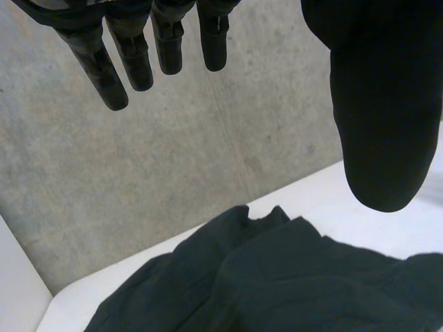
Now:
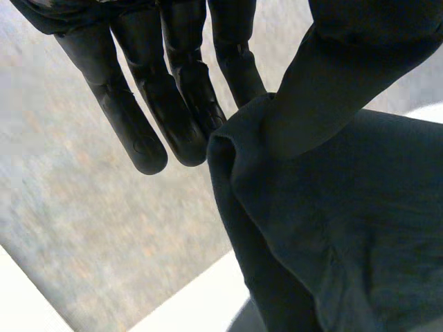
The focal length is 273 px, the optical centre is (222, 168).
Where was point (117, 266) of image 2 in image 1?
[90, 207]
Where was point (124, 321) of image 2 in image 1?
[87, 264]
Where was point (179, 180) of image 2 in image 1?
[176, 131]
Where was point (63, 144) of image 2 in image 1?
[54, 59]
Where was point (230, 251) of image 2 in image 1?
hidden
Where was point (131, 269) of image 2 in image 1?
[105, 213]
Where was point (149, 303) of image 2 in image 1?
[116, 251]
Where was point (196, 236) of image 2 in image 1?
[180, 195]
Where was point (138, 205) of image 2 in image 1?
[125, 147]
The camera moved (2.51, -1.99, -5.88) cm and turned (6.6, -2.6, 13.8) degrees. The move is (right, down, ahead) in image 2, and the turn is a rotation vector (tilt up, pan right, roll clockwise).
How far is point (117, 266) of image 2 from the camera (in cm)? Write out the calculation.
Same point in image 1: (90, 207)
Lens distortion: small
Corrected for the turn = (90, 207) rotated by (-6.6, 2.6, -13.8) degrees = (118, 268)
Parallax in y = 268 - 266 = 2 px, too small to triangulate
Depth ~ 71.0 cm
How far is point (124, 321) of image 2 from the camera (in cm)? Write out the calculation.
Same point in image 1: (87, 264)
Lens distortion: small
Corrected for the turn = (87, 264) rotated by (-6.6, 2.6, -13.8) degrees = (126, 328)
Parallax in y = 328 - 321 = 7 px, too small to triangulate
Depth ~ 71.6 cm
